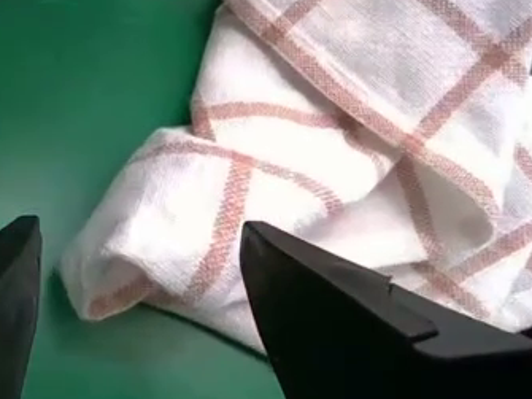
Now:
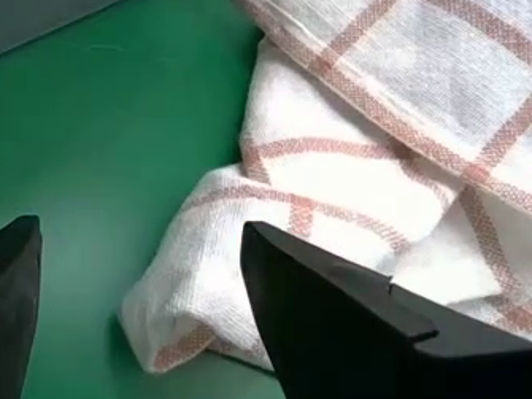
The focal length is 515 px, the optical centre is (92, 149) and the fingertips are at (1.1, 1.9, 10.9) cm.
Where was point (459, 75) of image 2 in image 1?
[403, 49]
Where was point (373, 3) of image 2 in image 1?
out of view
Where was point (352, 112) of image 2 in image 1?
[301, 81]
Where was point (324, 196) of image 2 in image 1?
[265, 155]
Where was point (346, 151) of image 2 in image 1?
[293, 118]
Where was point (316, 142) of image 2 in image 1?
[264, 107]
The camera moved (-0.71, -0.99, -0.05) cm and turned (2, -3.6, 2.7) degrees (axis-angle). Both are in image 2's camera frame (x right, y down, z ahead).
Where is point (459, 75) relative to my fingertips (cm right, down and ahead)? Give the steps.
Same point in image 1: (403, 49)
Lens distortion: small
Without the rotation = (403, 49) rotated by (-2, 3.6, -2.7) degrees = (442, 48)
Shift in y = 48 − 75 = -27 px
Pixels from centre = 48 − 149 = -101 px
Depth = (focal length × move down − pixels from centre × move ahead) ÷ shift = (515 × (-0.99) − (-101) × (-0.05)) ÷ (-27) = (-509.85 − 5.05) ÷ (-27) = -514.9 ÷ (-27) = 19.1 cm
Right of the camera ≈ 13.8 cm
Down from the camera ≈ -2.8 cm
From the fingertips = (right, down, depth) − fingertips = (13.8, -2.8, 19.1) − (1.1, 1.9, 10.9) = (12.7, -4.7, 8.2) cm
Between the fingers? no
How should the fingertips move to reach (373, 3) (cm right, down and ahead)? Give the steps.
Same point in image 1: out of view, so can't triangulate
Depth by eye ≈ 19.9 cm
Right of the camera ≈ 11.0 cm
Down from the camera ≈ -5.7 cm
From the fingertips = (right, down, depth) − fingertips = (11.0, -5.7, 19.9) − (1.1, 1.9, 10.9) = (9.9, -7.6, 9.0) cm
Between the fingers? no
